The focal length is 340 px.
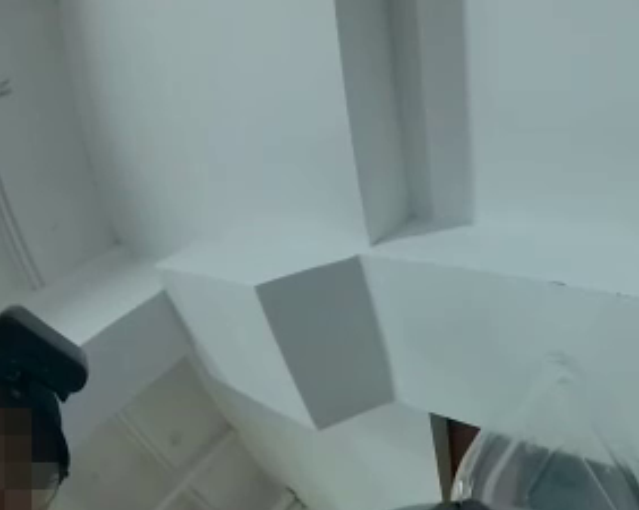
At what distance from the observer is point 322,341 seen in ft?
2.32

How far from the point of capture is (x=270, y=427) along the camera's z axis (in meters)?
1.78

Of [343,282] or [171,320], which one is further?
[171,320]

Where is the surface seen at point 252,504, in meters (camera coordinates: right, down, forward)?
(-0.695, 1.927, 2.452)

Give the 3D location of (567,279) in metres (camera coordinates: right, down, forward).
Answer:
(0.337, 0.020, 0.391)

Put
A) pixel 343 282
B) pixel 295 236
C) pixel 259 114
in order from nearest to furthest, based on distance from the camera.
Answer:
pixel 343 282
pixel 259 114
pixel 295 236

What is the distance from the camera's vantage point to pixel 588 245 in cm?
45.9

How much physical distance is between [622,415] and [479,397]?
11.25 inches

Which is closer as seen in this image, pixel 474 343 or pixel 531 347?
pixel 531 347

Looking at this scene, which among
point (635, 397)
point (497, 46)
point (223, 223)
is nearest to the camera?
point (635, 397)

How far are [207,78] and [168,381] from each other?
1807 millimetres

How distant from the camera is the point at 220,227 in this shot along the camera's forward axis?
39.97 inches

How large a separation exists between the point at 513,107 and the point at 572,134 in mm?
112

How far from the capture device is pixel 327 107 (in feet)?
2.00

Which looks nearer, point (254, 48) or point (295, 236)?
point (254, 48)

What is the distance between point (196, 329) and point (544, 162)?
96.5 centimetres

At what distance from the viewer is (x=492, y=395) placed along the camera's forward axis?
0.56 m

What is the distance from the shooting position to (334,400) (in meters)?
0.76

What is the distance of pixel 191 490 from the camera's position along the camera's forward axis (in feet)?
6.96

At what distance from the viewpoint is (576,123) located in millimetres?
448

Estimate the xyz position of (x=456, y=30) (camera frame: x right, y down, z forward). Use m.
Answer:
(0.200, -0.405, 0.544)

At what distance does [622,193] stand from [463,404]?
52.5 centimetres

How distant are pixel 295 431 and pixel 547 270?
148.3 centimetres
